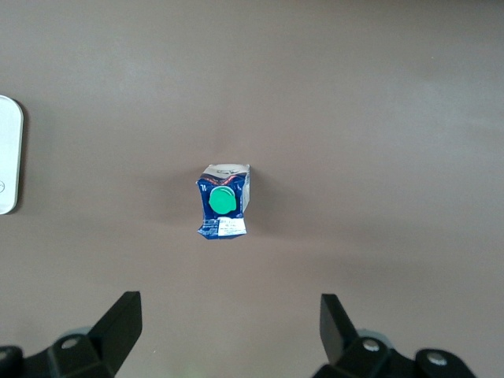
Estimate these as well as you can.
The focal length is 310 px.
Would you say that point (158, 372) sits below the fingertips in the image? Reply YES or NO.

YES

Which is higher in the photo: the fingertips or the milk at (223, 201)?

the milk at (223, 201)

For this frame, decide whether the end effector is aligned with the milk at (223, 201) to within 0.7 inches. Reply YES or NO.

NO

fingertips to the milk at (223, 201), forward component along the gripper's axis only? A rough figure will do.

approx. 8 inches

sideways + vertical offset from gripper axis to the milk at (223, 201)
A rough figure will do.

1 inch to the left, then 1 inch up

